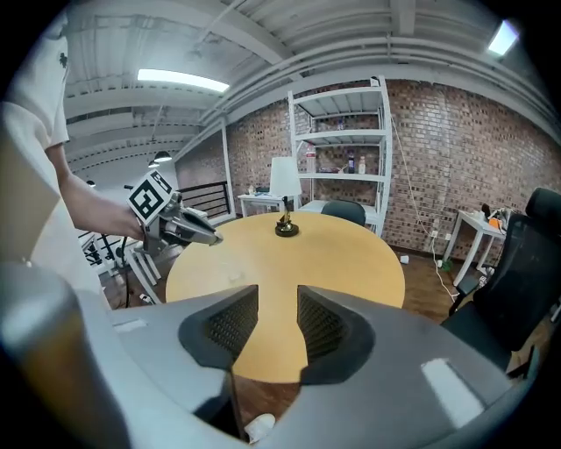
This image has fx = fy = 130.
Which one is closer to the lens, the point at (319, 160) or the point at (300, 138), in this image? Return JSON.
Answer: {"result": "point at (300, 138)"}
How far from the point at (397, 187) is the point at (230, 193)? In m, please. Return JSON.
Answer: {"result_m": 3.34}
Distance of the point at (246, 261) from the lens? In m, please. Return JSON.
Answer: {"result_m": 0.49}
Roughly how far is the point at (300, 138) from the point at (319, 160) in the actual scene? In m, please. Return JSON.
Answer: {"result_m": 0.69}
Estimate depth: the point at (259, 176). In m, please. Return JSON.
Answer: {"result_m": 2.61}
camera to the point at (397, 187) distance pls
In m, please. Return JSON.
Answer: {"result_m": 1.34}
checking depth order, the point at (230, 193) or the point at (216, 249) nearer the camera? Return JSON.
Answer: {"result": "point at (216, 249)"}
